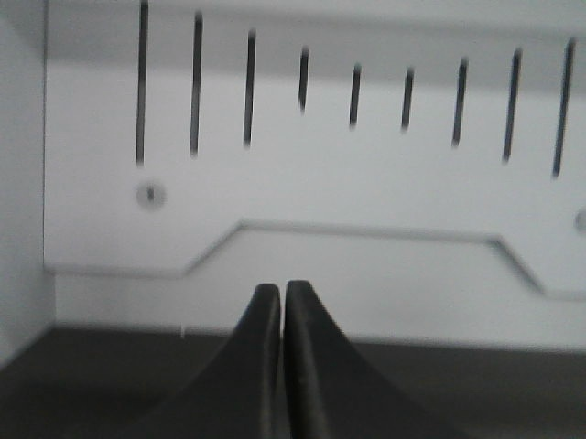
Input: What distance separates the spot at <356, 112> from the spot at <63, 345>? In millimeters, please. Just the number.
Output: 695
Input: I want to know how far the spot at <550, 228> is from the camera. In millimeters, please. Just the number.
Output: 895
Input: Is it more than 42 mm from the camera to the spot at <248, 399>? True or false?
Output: True
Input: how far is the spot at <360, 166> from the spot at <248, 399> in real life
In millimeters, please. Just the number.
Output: 806
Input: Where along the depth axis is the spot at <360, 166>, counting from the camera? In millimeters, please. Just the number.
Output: 876
